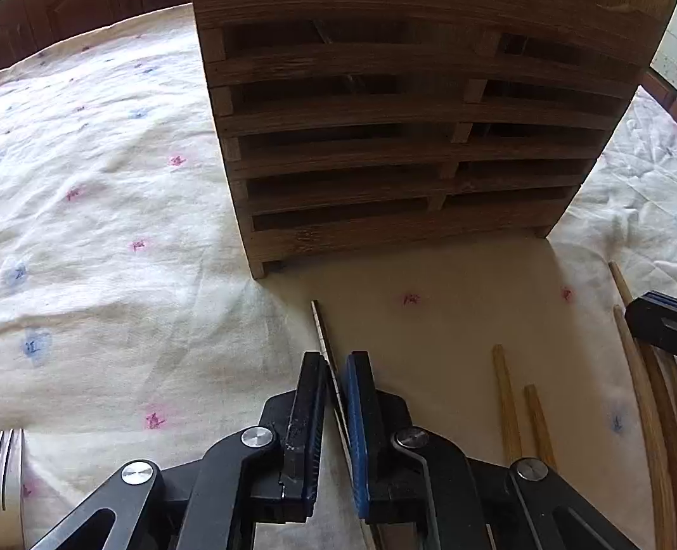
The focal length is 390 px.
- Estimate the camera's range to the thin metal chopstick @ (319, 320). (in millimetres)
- around 138 mm
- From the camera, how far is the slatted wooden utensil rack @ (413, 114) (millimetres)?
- around 99 mm
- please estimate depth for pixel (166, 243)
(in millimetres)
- around 152 mm
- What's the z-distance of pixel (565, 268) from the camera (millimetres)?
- around 160 mm
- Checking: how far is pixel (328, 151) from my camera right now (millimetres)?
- around 105 mm
